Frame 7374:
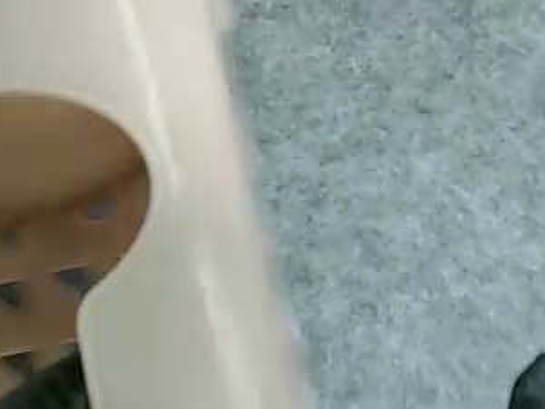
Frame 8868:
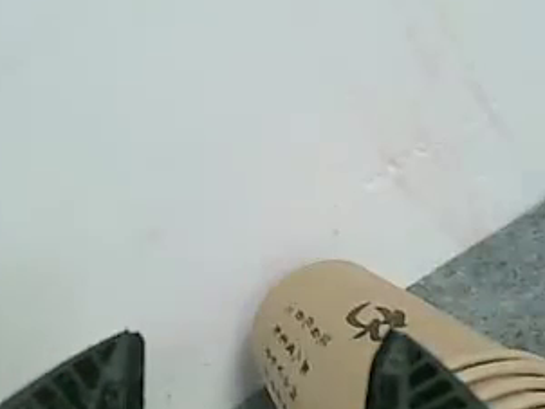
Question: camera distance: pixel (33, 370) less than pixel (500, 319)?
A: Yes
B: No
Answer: B: No

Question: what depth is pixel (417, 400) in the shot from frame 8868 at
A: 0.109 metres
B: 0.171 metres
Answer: A: 0.109 metres

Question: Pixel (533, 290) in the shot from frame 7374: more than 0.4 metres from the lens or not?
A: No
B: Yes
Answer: A: No

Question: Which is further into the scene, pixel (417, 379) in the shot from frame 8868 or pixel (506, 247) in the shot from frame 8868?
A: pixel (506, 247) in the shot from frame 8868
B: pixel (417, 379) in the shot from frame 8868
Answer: A: pixel (506, 247) in the shot from frame 8868

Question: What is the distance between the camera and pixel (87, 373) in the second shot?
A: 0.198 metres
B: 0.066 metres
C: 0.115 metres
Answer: C: 0.115 metres

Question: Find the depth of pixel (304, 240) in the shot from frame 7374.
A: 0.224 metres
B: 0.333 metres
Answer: A: 0.224 metres

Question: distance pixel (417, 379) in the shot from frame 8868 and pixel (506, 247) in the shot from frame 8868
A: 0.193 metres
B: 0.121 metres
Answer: B: 0.121 metres

